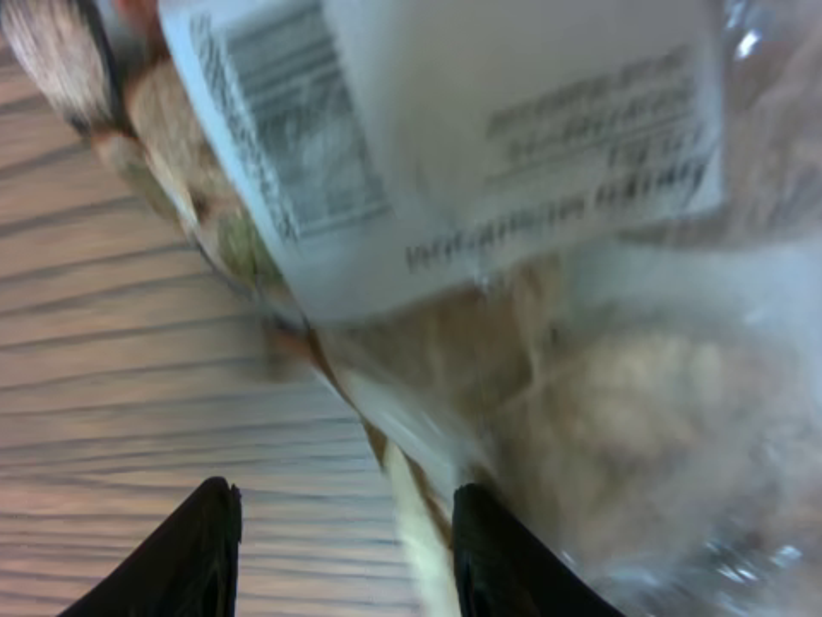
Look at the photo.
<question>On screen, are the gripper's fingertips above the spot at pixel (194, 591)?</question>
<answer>yes</answer>
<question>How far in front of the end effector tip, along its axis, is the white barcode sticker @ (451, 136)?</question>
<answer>roughly 0.7 in</answer>
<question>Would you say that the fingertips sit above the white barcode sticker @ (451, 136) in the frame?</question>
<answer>no</answer>
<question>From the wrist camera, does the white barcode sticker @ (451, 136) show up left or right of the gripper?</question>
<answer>right</answer>
